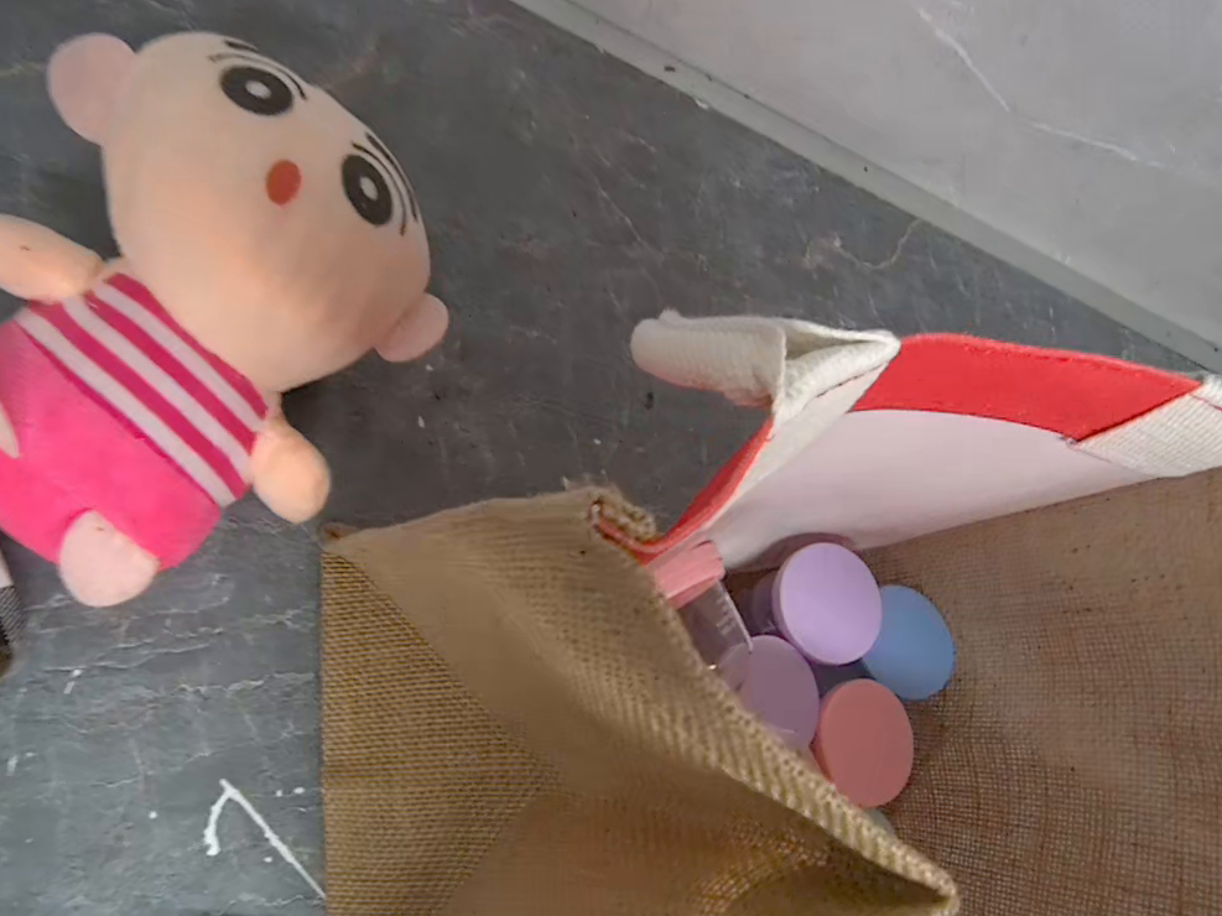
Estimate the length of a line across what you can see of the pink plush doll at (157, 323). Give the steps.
Actual size: about 16.8 cm
Edge pixels: (8, 534), (322, 91)
Size in pixels = sqrt((322 - 8)^2 + (534 - 91)^2) = 543 px
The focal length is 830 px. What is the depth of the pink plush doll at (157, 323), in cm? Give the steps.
Distance from the camera = focal length * actual size / size in pixels = 830 * 16.8 / 543 = 25.7 cm
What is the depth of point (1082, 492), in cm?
27.7
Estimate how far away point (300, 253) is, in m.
0.27
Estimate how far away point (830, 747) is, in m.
0.30
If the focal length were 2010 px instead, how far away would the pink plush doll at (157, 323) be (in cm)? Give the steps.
Distance from the camera = focal length * actual size / size in pixels = 2010 * 16.8 / 543 = 62.2 cm
